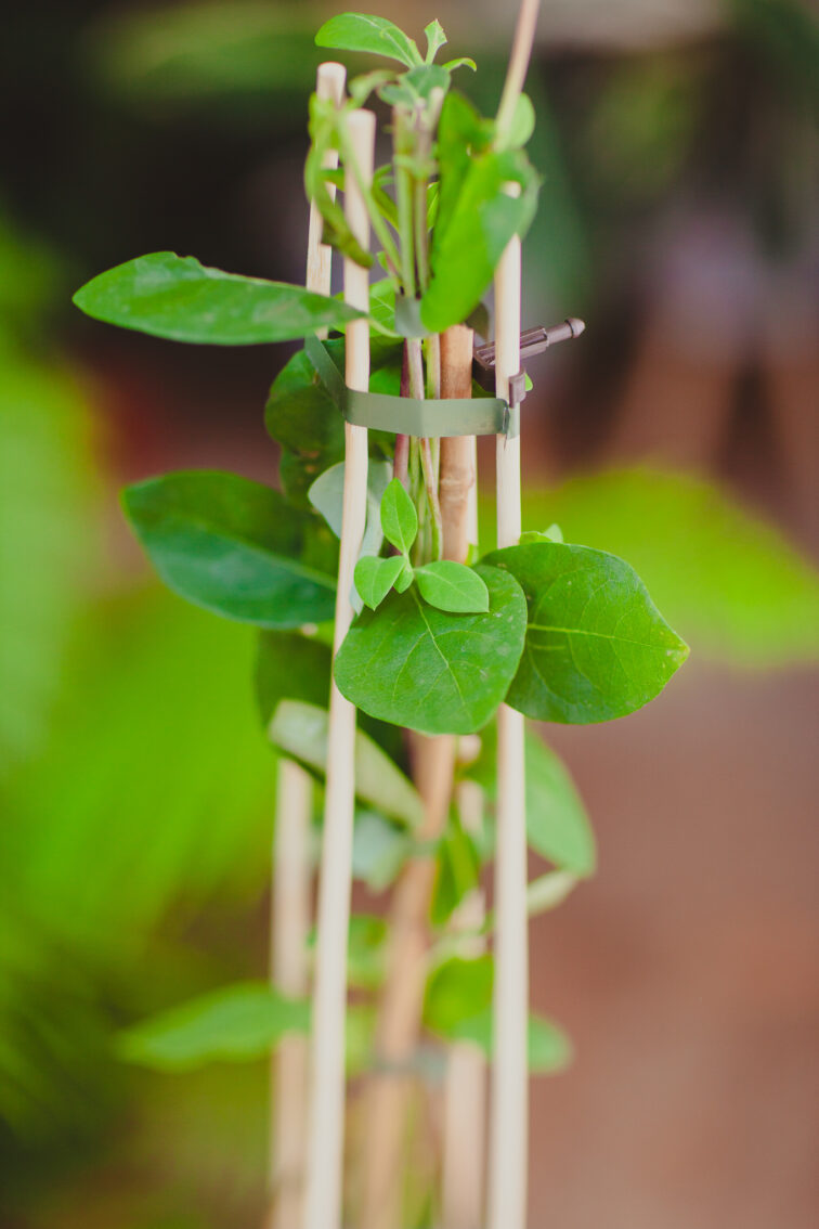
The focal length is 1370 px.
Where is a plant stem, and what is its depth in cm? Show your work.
Pixel: (403, 195)
Edges: (398, 107), (411, 296)
Size in pixels = sqrt((411 - 398)^2 + (296 - 107)^2) = 189 px
Actual size ≈ 3.6 cm
Distance from the camera = focal length * actual size / size in pixels = 1370 * 3.6 / 189 = 26.1 cm
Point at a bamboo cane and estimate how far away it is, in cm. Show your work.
Pixel: (514, 749)
Edges: (505, 1221), (522, 0)
Size in pixels = sqrt((522 - 505)^2 + (1221 - 0)^2) = 1221 px
Actual size ≈ 28.5 cm
Distance from the camera = focal length * actual size / size in pixels = 1370 * 28.5 / 1221 = 32.0 cm
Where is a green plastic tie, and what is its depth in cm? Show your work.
Pixel: (413, 410)
Edges: (322, 383), (518, 434)
Size in pixels = sqrt((518 - 322)^2 + (434 - 383)^2) = 203 px
Actual size ≈ 4.2 cm
Distance from the camera = focal length * actual size / size in pixels = 1370 * 4.2 / 203 = 28.3 cm
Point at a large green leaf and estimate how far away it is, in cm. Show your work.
Pixel: (206, 303)
Edges: (79, 292), (353, 319)
Size in pixels = sqrt((353 - 79)^2 + (319 - 292)^2) = 275 px
Actual size ≈ 5.3 cm
Distance from the camera = focal length * actual size / size in pixels = 1370 * 5.3 / 275 = 26.4 cm
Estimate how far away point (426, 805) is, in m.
0.352
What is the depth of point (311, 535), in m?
0.344
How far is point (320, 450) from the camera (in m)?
0.325
